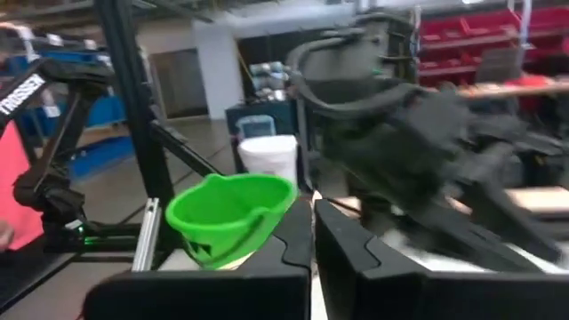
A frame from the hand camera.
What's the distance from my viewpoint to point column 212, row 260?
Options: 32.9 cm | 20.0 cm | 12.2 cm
32.9 cm
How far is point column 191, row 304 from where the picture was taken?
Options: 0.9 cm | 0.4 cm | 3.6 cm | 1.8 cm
3.6 cm
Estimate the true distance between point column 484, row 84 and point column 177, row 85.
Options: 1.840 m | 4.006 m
4.006 m
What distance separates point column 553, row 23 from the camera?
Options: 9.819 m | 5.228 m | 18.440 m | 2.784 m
2.784 m
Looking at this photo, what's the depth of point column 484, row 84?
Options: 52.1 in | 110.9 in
110.9 in
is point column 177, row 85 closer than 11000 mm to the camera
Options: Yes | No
Yes
